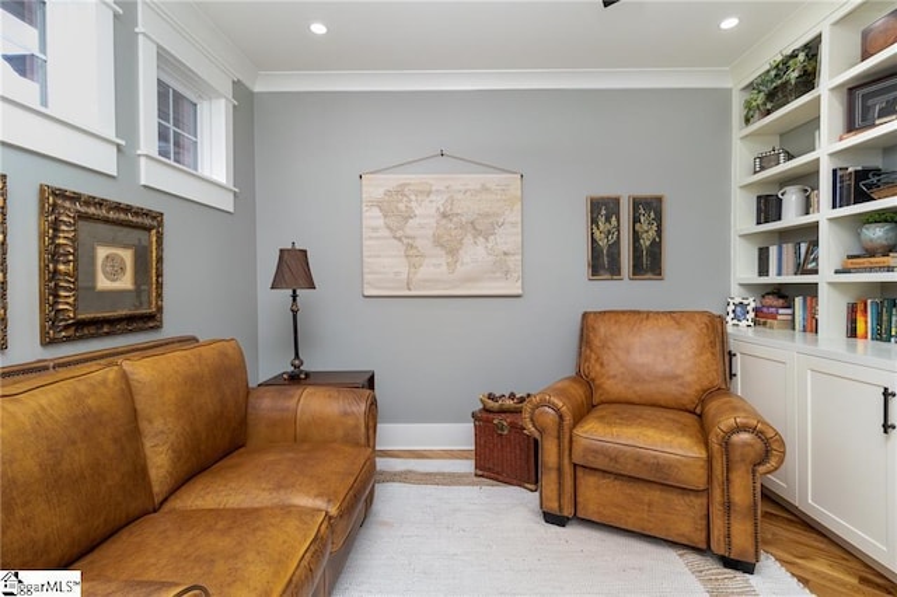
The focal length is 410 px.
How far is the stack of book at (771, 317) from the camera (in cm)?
256.2
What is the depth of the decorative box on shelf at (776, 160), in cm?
261.0
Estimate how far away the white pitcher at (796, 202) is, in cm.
245.1
